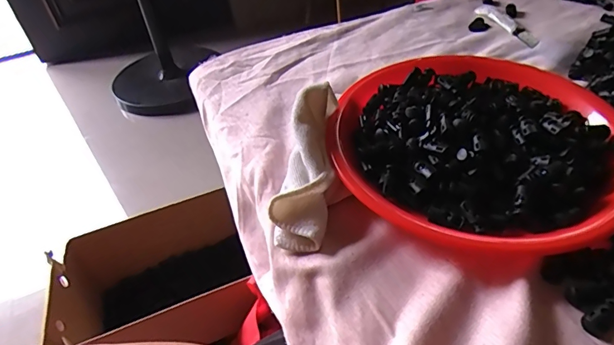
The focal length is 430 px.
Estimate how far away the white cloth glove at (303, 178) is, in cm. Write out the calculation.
Edge pixels: (329, 83), (289, 252)
Actual size ≈ 14.8 cm
Apparent size = √((329 - 289)² + (252 - 83)²) = 174 px
Distance = focal length · actual size / apparent size = 430 · 14.8 / 174 = 36.6 cm
